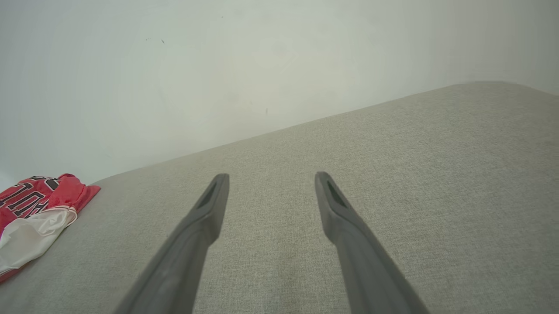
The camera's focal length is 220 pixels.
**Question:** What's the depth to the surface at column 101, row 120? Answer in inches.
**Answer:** In this image, the depth of the surface at column 101, row 120 is roughly 25.9 inches.

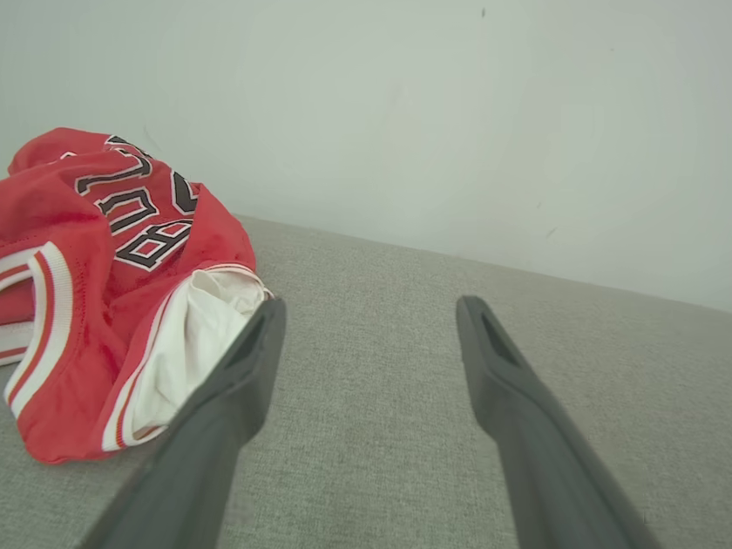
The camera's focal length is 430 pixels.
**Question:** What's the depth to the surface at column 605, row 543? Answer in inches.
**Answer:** In this image, the depth of the surface at column 605, row 543 is roughly 2.1 inches.

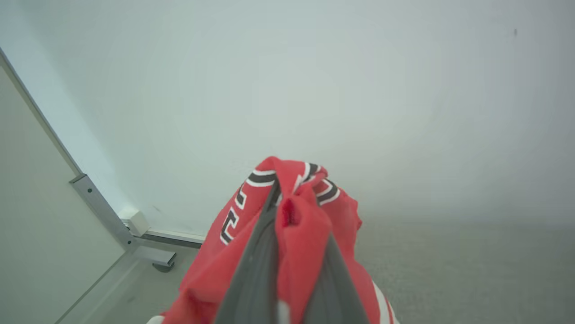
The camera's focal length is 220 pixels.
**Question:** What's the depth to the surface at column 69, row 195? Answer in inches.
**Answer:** In this image, the depth of the surface at column 69, row 195 is roughly 22.0 inches.

